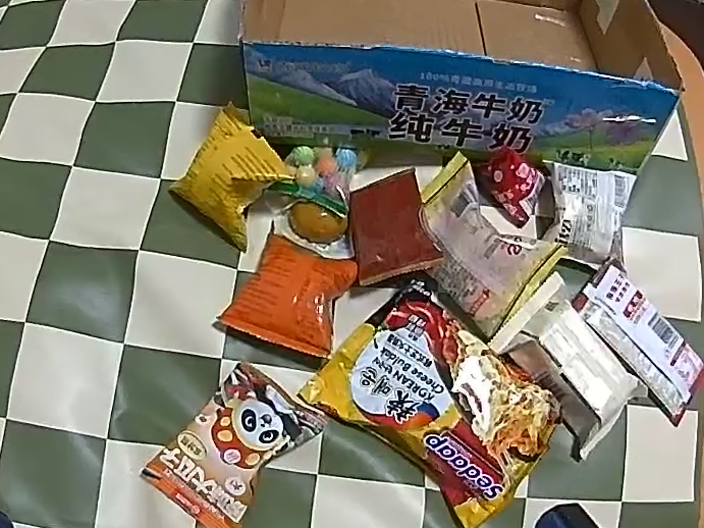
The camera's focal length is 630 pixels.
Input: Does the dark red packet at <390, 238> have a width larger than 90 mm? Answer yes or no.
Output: no
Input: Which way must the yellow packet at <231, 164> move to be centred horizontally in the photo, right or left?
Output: right
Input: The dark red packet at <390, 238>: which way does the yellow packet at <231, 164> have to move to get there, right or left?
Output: right
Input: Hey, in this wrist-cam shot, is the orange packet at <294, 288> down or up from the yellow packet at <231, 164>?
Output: down
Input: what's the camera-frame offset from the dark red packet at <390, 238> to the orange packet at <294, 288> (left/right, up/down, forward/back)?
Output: left by 74 mm, then down by 40 mm, then back by 13 mm
